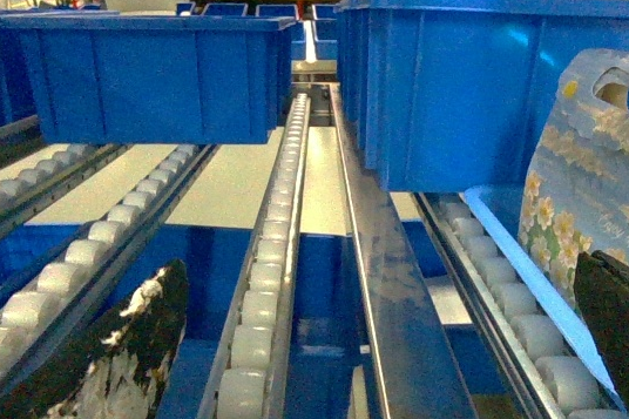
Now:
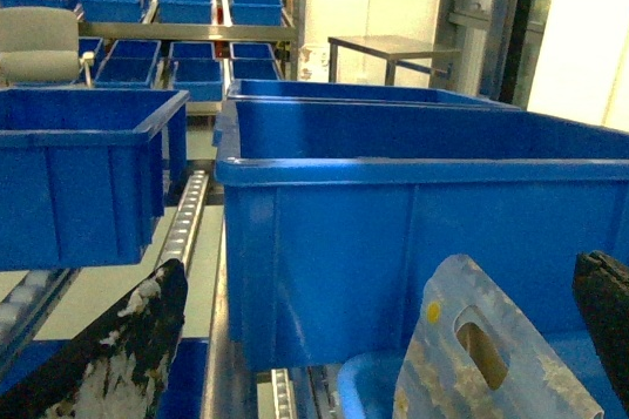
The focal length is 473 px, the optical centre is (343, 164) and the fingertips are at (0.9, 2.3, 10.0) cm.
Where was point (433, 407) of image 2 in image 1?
[568, 166]
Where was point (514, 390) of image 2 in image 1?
out of view
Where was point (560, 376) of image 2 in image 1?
out of view
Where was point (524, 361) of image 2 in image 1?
out of view
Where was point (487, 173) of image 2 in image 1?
[613, 8]
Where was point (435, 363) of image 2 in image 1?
[572, 127]
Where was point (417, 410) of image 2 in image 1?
[550, 177]
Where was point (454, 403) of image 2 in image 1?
[592, 146]
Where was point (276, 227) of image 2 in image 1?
[417, 51]
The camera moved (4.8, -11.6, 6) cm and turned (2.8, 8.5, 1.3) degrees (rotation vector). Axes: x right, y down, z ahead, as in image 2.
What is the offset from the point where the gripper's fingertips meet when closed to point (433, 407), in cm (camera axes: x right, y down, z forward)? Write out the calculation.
Match in image 1: (568, 166)
Lens distortion: small
Corrected for the turn = (568, 166) rotated by (-2.8, -8.5, -1.3) degrees = (488, 184)
Shift in y = 184 - 407 = -223 px
Pixels from centre = 184 - 164 = 20 px
Depth = (focal length · move down - pixels from centre · move ahead) / shift = (473 · (-11.6) - 20 · 6) / (-223) = (-5486.8 - 120) / (-223) = -5606.8 / (-223) = 25.1 cm
Right of the camera ≈ 4.9 cm
Down from the camera ≈ 13.0 cm
From the fingertips = (right, down, depth) - fingertips = (4.9, 13.0, 25.1) - (0.9, 2.3, 10.0) = (4.0, 10.7, 15.1) cm
Between the fingers? no
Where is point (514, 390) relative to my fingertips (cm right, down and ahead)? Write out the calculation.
Match in image 1: out of view, so can't triangulate
Depth ≈ 19.0 cm
Right of the camera ≈ 7.0 cm
Down from the camera ≈ 9.2 cm
From the fingertips = (right, down, depth) - fingertips = (7.0, 9.2, 19.0) - (0.9, 2.3, 10.0) = (6.1, 6.9, 9.0) cm
Between the fingers? no
